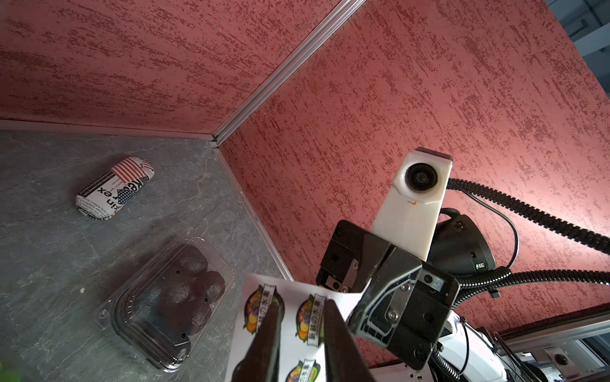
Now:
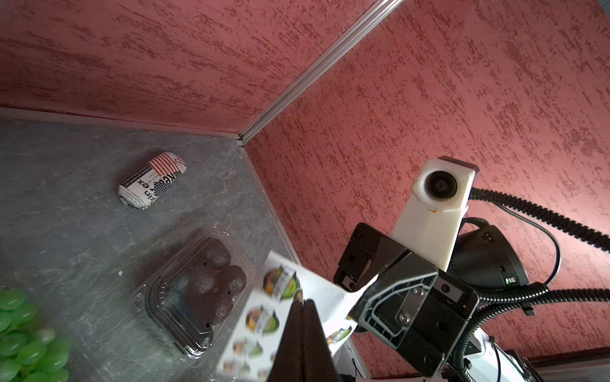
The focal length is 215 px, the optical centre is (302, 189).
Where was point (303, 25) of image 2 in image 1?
[271, 21]
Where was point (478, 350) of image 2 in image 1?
[450, 331]
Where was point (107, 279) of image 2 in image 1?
[67, 299]
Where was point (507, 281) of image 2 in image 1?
moved
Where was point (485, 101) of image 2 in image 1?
[450, 93]
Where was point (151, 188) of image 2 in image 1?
[114, 196]
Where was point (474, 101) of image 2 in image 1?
[440, 93]
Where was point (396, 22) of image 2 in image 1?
[364, 18]
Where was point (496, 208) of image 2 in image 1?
[464, 195]
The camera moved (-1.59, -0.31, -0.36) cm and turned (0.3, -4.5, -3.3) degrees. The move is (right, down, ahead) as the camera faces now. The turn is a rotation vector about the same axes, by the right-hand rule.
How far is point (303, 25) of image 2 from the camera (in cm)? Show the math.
Same point in image 1: (271, 21)
Lens distortion: small, but non-square pixels can throw off triangulation
Depth ≈ 53.2 cm
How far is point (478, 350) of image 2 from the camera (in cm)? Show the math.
Same point in image 1: (450, 331)
Lens distortion: small, but non-square pixels can throw off triangulation
Depth ≈ 28.4 cm
